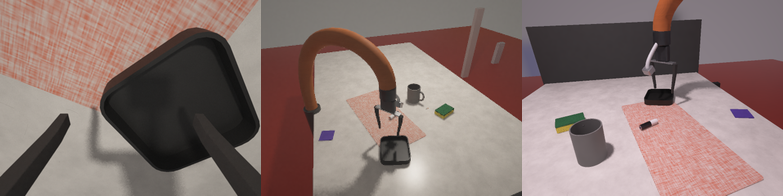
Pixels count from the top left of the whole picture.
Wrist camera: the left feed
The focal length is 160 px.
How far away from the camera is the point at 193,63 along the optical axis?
0.500 ft

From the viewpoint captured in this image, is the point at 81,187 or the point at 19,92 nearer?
the point at 19,92

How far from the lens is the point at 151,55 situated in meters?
0.142

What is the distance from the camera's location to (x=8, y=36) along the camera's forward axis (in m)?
0.145

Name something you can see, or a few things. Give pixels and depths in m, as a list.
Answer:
- tray (176, 98): 0.172 m

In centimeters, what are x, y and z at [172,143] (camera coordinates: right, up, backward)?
(5.5, -5.8, -20.6)

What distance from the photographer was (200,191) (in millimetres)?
270

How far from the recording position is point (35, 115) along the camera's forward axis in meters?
0.193

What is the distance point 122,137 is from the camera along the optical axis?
0.210 meters

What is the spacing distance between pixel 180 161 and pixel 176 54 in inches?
5.27

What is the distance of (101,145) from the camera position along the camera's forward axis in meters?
0.217

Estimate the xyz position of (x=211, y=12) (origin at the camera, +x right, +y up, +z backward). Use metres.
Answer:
(0.067, 0.071, -0.133)

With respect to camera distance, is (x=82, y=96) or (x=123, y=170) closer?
(x=82, y=96)

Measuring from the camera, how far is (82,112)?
0.623 feet

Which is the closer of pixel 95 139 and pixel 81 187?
pixel 95 139

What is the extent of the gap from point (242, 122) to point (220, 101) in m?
0.041

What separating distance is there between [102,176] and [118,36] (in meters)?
0.211

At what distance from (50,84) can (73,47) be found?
48 mm
